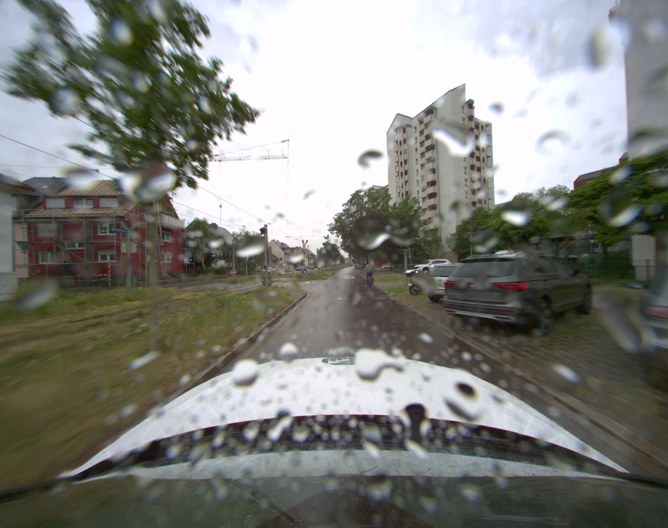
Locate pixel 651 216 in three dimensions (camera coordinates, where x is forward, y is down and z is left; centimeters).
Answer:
(950, -171, -1190)

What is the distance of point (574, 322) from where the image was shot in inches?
225

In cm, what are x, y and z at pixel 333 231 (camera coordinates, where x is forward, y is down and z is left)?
(4757, -573, 108)

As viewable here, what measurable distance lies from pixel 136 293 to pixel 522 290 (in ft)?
56.3

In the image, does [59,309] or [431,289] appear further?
[59,309]

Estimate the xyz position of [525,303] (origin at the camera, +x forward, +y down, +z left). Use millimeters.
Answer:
(4670, 762, -3491)

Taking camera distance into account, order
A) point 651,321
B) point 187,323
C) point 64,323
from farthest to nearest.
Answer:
point 64,323 → point 187,323 → point 651,321

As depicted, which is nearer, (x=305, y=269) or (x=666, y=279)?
(x=666, y=279)

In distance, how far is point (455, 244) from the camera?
1882 inches

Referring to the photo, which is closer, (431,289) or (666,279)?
(666,279)

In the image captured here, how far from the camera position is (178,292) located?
53.2 ft

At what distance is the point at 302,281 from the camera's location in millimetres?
25266

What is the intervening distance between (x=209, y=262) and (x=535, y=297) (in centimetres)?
4312

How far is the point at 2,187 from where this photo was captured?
14.6m

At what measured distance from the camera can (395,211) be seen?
42.7m

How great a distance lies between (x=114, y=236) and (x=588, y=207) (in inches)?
1372

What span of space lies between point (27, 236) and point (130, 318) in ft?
94.6

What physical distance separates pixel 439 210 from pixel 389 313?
5307cm

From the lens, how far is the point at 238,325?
18.9 feet

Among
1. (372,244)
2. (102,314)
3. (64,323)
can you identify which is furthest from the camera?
(372,244)

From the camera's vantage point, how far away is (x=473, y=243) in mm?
49642

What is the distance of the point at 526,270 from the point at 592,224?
9675 millimetres

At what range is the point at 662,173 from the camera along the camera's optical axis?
940 cm
